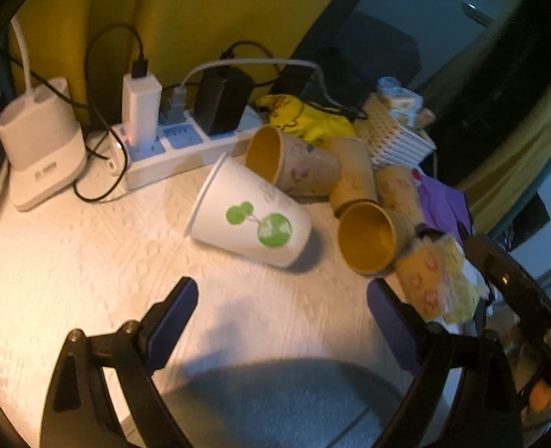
Prompt: How much is the distance from the surface at column 446, row 182 to the surface at column 152, row 84, in cm? Round it.
Response: 107 centimetres.

Prompt: Along the viewing direction, how far away is the surface at column 235, row 30, in cm? Round it.
Response: 16 centimetres.

Prompt: Where in the image can you see a white cup?
Response: column 251, row 225

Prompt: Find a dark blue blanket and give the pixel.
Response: Not found.

Prompt: I need to know: is the power strip over 10 centimetres from the camera?
Response: Yes.

